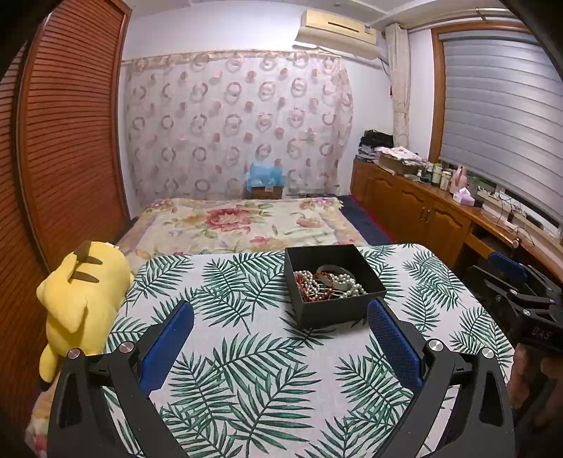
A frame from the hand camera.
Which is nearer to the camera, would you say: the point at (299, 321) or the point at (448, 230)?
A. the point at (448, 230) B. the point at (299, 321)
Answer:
B.
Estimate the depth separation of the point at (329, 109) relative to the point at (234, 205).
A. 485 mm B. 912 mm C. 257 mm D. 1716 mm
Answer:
A.
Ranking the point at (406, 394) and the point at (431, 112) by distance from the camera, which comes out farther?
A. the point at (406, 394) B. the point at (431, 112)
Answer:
B.
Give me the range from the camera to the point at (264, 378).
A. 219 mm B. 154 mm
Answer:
A.
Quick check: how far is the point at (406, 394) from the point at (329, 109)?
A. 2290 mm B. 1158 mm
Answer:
A.
